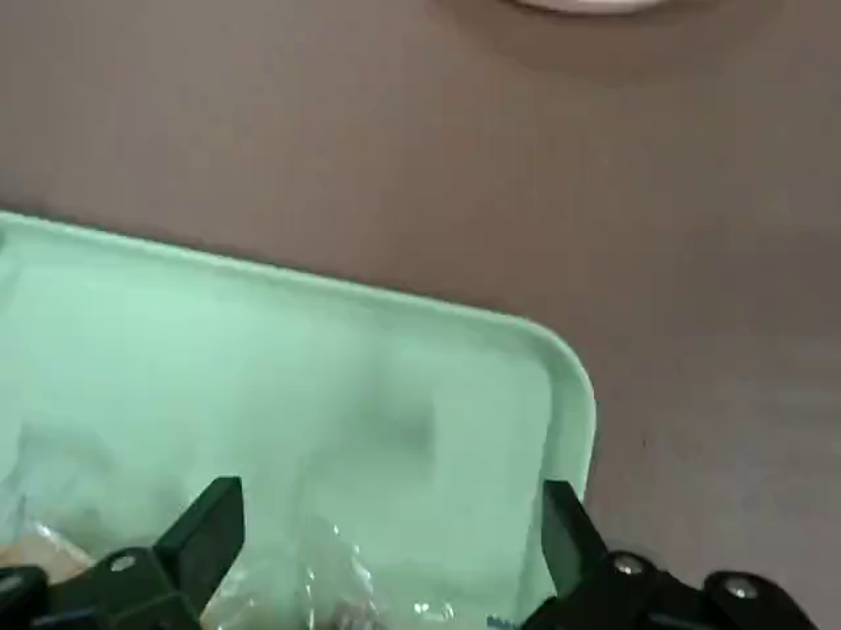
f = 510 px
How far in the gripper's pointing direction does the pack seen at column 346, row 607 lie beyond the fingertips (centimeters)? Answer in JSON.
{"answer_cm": 1.4}
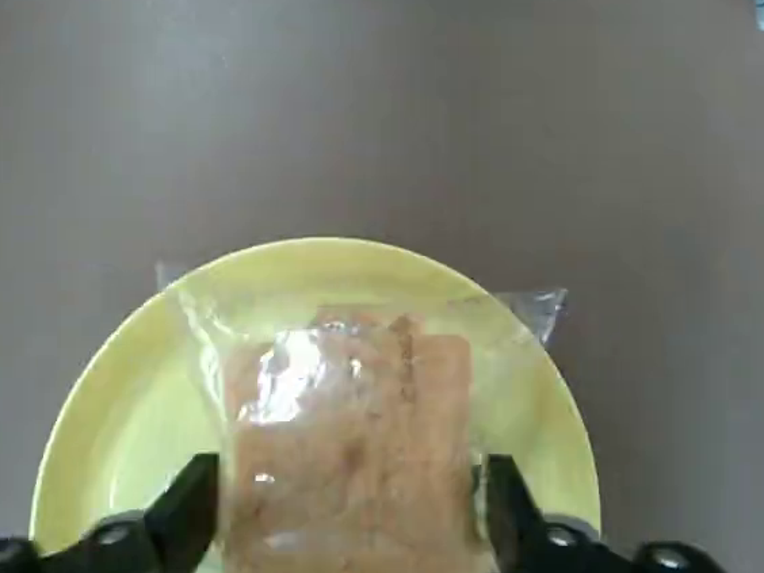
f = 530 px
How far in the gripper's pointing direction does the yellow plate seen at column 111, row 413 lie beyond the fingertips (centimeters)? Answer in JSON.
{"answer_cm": 2.4}
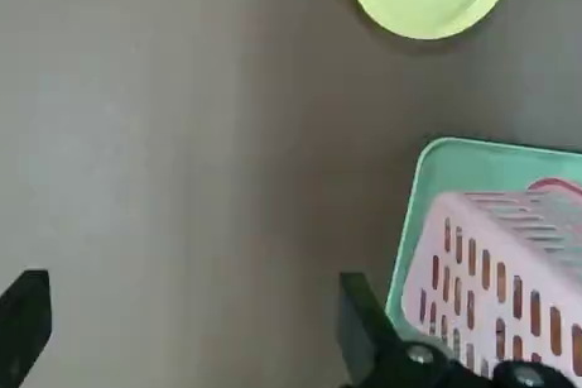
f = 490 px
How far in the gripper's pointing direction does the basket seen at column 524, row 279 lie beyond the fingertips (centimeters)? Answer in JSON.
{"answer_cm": 14.9}
